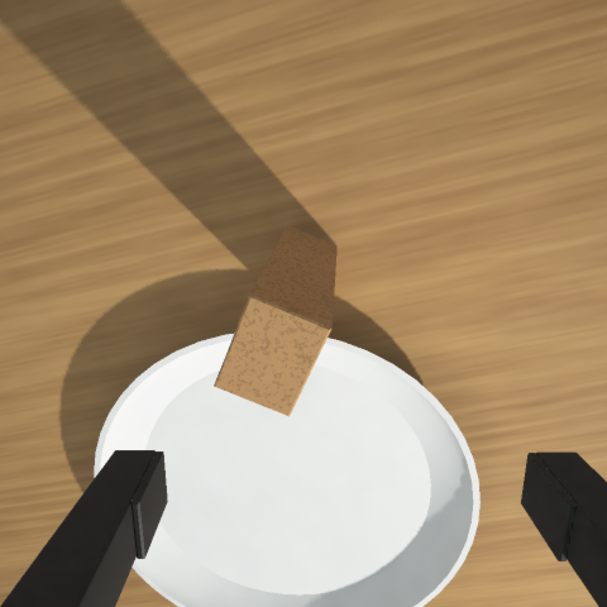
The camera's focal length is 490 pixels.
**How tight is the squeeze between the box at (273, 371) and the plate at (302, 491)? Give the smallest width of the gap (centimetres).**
1.0

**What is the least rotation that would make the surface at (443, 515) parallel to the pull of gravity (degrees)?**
60

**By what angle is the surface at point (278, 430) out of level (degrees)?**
0

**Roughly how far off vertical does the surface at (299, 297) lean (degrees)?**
0

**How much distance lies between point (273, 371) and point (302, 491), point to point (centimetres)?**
20.5

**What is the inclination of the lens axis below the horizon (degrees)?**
69

